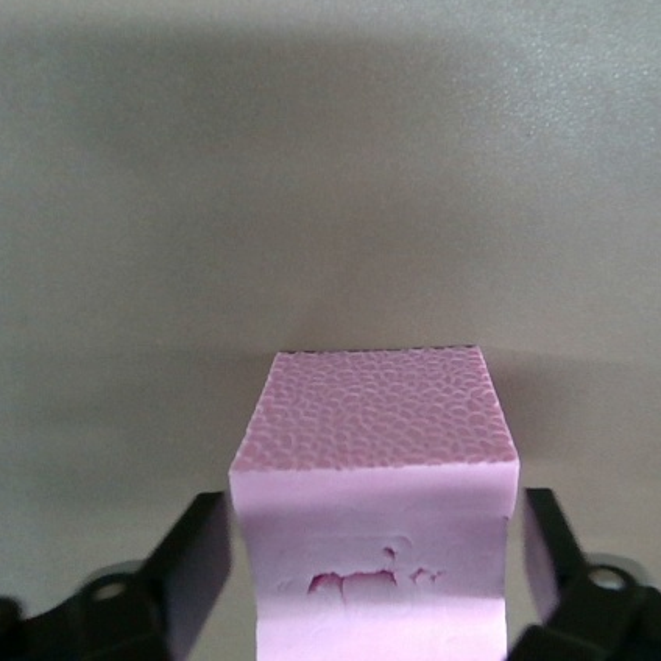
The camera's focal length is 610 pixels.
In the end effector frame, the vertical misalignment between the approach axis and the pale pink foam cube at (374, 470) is 1.1 in up.
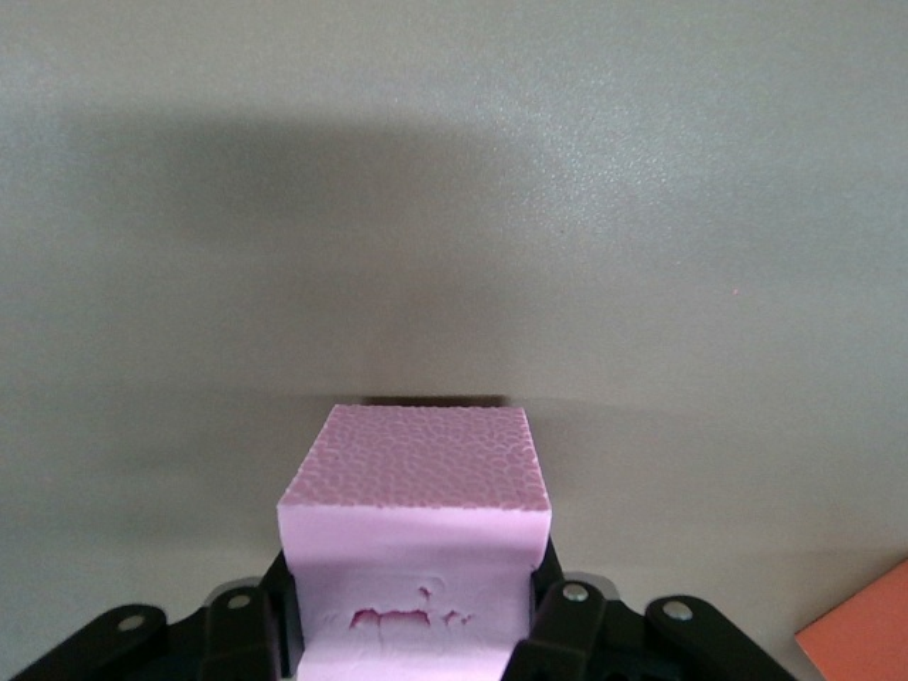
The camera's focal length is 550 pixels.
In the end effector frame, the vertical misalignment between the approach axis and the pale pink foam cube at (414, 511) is 1.1 in up.
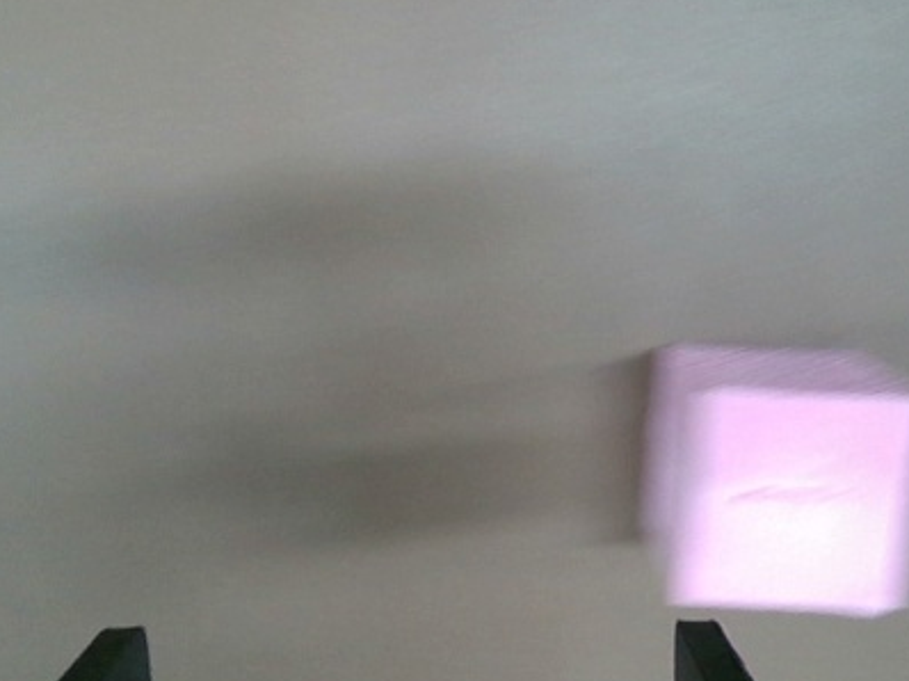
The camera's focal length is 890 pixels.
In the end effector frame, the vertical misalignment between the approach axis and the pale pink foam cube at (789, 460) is 0.5 in up.
